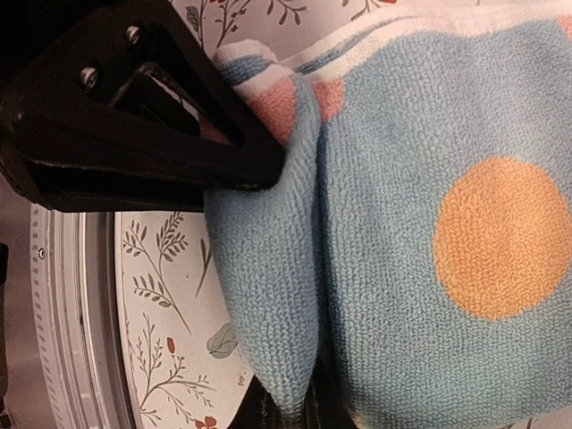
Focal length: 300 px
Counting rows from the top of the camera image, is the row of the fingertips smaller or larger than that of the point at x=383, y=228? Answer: larger
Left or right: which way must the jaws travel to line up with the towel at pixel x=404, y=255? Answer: right
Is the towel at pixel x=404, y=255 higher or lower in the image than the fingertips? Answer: higher
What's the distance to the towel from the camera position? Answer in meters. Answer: 0.085 meters
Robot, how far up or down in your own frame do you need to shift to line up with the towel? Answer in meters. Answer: up 0.039 meters
